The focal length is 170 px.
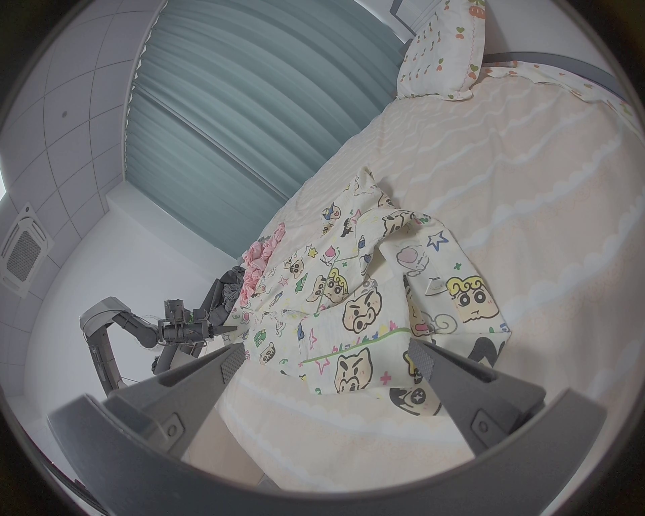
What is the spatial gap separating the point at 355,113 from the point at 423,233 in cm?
140.9

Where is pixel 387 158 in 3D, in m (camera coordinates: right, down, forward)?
(0.165, -0.251, 0.382)

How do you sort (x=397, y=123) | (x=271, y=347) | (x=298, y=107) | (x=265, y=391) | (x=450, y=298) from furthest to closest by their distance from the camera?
(x=298, y=107)
(x=397, y=123)
(x=271, y=347)
(x=265, y=391)
(x=450, y=298)

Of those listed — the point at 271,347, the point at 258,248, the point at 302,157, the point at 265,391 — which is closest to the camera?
the point at 265,391

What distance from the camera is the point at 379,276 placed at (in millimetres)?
211

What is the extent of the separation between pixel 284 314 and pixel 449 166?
372 mm

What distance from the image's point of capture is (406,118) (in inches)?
17.15

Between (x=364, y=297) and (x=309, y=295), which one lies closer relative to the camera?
(x=364, y=297)

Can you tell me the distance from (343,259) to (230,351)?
19.7 cm

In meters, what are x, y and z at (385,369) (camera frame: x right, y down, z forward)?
(0.046, 0.081, 0.109)

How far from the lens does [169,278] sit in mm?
2002

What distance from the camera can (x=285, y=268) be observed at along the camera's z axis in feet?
1.511

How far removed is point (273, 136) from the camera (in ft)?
4.231

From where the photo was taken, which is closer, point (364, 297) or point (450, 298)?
point (450, 298)

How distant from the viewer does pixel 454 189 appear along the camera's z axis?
179mm

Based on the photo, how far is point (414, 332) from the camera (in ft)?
0.383

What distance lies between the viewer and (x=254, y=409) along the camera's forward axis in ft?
0.761

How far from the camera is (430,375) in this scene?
66 mm

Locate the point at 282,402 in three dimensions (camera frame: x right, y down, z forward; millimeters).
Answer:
(-56, 207, 202)

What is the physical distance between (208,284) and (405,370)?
9.506 ft

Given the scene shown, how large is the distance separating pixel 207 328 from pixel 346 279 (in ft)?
1.321

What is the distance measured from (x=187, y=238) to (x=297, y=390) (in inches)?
114.45

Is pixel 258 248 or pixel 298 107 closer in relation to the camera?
pixel 258 248
